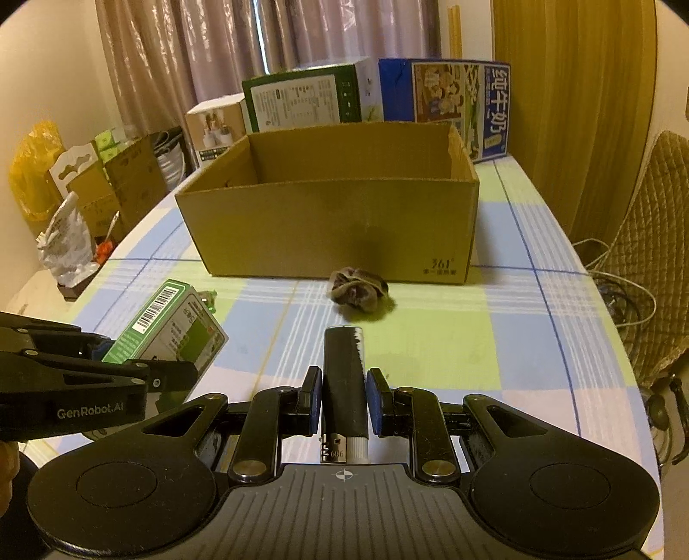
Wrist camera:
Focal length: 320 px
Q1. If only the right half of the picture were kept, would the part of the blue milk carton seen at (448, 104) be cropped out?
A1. no

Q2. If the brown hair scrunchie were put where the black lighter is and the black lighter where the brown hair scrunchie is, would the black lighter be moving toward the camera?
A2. no

